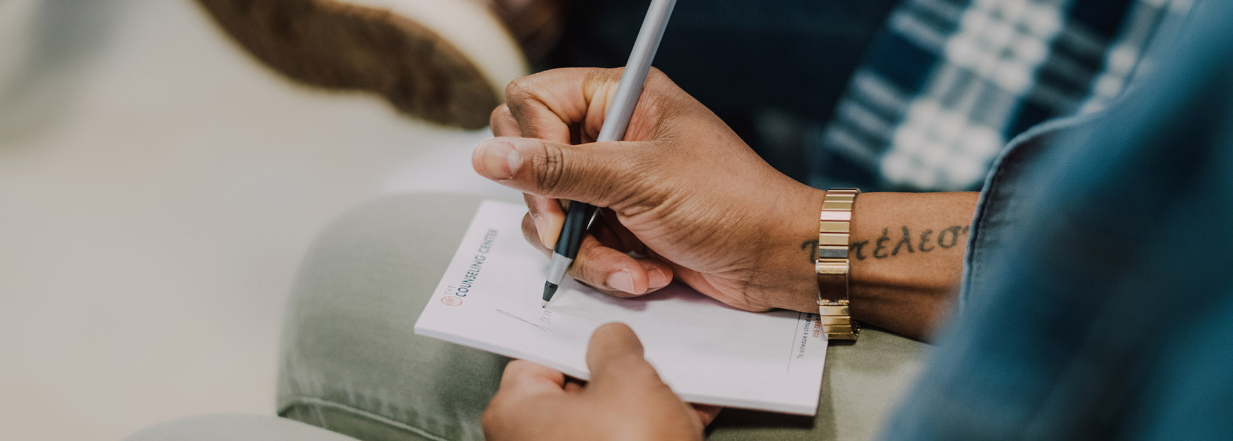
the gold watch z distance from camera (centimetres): 30.0
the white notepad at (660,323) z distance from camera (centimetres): 30.4
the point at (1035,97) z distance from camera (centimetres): 36.2
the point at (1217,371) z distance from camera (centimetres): 13.6
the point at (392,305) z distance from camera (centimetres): 33.7
